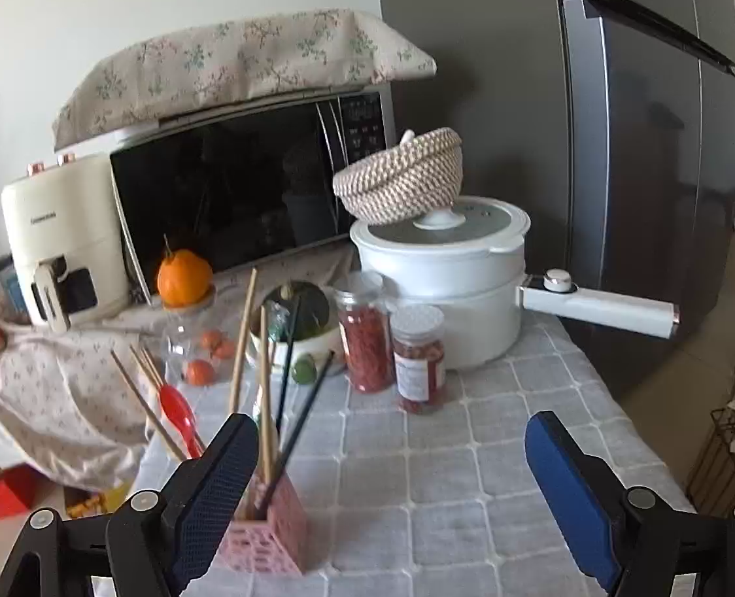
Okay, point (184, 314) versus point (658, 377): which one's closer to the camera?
point (184, 314)
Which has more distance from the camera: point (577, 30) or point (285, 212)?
point (285, 212)
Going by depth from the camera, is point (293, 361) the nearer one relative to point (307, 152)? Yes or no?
yes
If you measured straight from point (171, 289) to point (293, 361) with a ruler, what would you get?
around 19.2 cm
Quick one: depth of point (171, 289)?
around 49.4 cm
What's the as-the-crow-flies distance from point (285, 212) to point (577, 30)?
around 53.3 cm
